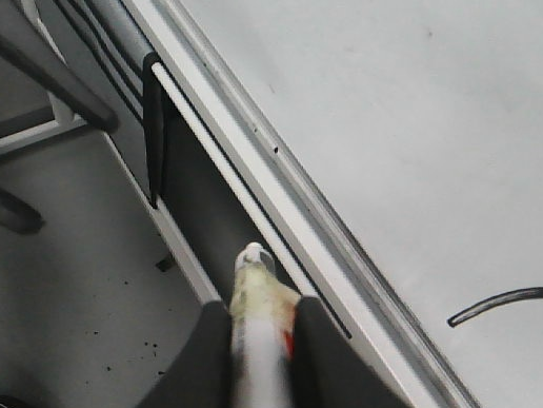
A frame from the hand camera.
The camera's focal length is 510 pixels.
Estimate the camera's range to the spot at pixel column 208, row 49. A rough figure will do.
13 inches
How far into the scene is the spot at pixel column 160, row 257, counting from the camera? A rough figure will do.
46 inches
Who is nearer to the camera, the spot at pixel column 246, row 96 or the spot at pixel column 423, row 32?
The spot at pixel column 423, row 32
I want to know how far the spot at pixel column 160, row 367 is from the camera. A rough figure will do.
41 inches
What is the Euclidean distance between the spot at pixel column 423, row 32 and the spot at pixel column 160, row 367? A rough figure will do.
39 inches
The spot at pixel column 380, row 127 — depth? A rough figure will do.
9 inches
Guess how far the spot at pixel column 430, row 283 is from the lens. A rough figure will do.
10 inches
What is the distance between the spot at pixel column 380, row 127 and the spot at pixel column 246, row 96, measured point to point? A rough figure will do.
5 inches
